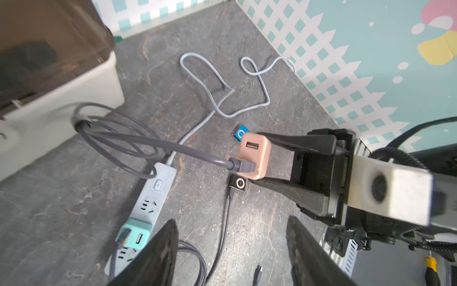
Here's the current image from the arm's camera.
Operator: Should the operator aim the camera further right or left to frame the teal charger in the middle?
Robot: left
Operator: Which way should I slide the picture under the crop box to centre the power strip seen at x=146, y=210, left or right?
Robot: right
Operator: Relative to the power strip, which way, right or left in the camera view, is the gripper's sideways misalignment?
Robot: right
